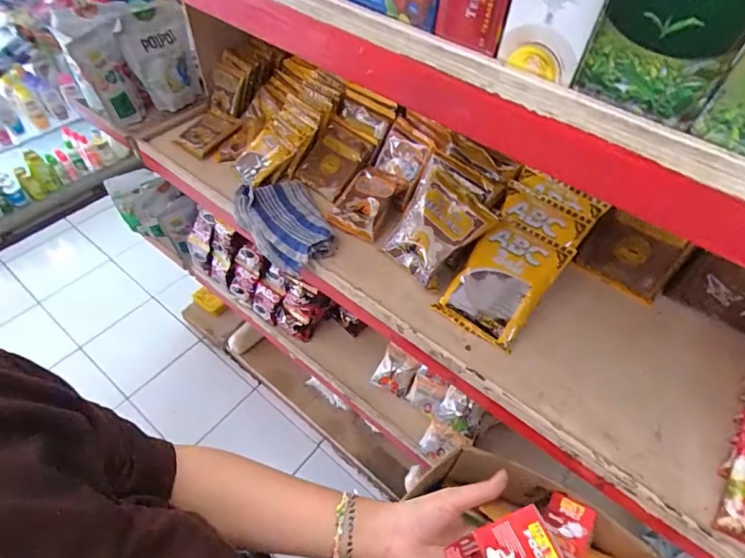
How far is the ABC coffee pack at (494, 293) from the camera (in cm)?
66.1
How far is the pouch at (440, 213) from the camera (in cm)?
70.6
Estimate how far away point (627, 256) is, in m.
0.675
